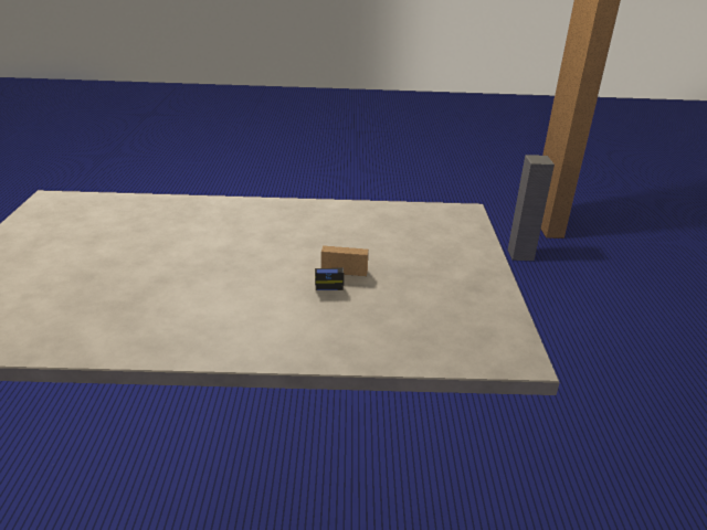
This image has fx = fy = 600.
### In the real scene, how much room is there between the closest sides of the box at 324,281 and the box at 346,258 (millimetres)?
38 millimetres

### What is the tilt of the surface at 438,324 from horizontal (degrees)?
0°

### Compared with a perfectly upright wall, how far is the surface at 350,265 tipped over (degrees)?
0°

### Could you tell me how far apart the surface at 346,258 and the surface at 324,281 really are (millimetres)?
73 millimetres

